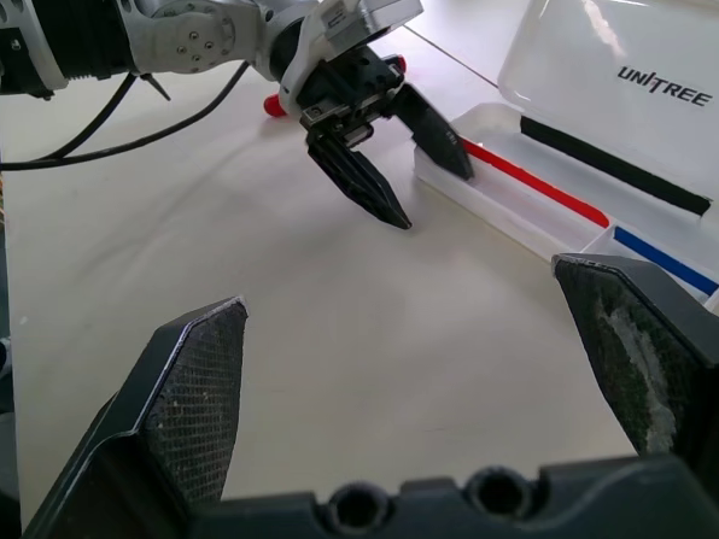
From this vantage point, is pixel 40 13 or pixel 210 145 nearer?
pixel 40 13

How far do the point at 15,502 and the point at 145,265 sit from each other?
0.137 m

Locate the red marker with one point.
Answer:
(275, 105)

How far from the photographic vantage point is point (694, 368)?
60mm

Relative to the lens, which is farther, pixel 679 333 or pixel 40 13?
pixel 40 13

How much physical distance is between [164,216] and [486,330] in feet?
0.725

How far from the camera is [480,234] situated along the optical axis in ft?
0.963

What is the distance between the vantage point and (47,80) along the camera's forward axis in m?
0.249

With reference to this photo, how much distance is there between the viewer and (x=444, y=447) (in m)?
0.212

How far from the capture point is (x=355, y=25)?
22.5 cm

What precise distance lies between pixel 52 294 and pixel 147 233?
0.218ft

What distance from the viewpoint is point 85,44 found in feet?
0.802

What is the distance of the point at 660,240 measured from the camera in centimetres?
28.0

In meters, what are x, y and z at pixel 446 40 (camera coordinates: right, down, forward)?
(0.085, -0.223, 0.463)

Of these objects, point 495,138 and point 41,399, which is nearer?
point 41,399

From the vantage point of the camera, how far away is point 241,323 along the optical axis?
0.100 m

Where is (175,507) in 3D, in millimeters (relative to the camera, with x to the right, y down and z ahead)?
(-25, 33, 65)

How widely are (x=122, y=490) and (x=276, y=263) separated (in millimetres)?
230
